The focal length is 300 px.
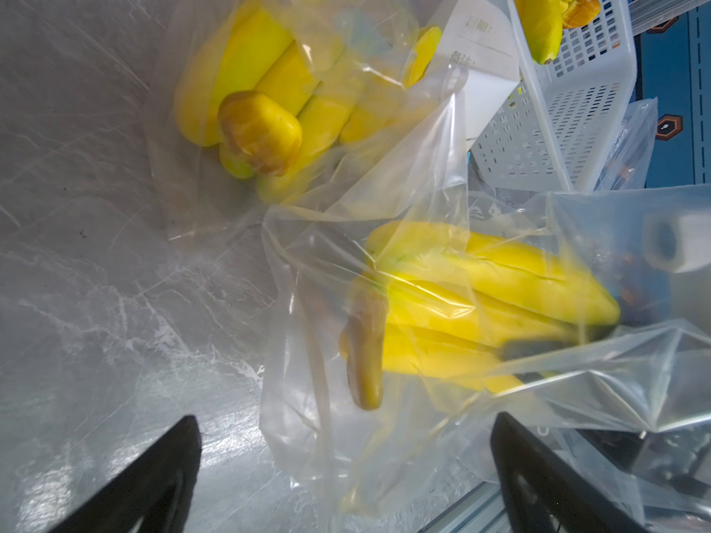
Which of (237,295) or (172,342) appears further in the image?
(237,295)

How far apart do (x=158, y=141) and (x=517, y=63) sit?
0.215m

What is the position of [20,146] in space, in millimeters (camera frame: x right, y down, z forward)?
(-174, -59, 150)

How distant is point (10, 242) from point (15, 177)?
1.23 inches

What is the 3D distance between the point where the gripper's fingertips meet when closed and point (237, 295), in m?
0.147

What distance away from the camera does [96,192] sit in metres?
0.168

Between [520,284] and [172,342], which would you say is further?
[172,342]

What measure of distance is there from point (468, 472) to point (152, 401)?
14.45 inches

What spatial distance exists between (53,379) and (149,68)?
17.9cm

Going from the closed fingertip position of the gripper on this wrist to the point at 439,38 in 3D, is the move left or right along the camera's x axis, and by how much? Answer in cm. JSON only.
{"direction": "right", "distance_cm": 4.7}

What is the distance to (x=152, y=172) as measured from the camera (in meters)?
0.183

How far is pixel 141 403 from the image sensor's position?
0.181 meters

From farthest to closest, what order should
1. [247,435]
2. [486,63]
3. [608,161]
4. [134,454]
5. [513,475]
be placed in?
[608,161]
[247,435]
[134,454]
[486,63]
[513,475]

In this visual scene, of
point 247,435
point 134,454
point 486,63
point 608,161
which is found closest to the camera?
point 486,63

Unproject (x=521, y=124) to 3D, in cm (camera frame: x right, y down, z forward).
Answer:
(16.5, -13.2, 29.7)

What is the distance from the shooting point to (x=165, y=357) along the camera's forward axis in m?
0.188

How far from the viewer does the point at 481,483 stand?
0.399 meters

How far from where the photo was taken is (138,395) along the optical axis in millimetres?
180

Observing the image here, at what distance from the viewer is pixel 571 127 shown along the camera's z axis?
0.419 meters

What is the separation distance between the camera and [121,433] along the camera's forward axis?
175 mm

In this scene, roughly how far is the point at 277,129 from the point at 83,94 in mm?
139

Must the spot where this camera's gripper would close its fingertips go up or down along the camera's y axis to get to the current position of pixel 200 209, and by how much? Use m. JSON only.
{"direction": "up", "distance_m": 0.085}

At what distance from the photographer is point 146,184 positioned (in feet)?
0.595

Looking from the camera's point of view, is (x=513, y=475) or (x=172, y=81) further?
(x=172, y=81)

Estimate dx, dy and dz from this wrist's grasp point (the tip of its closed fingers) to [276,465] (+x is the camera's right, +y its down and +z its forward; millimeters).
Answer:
(-59, 95, 136)

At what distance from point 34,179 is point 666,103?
0.931 meters

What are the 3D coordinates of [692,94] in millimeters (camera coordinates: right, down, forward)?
(629, -301, 567)
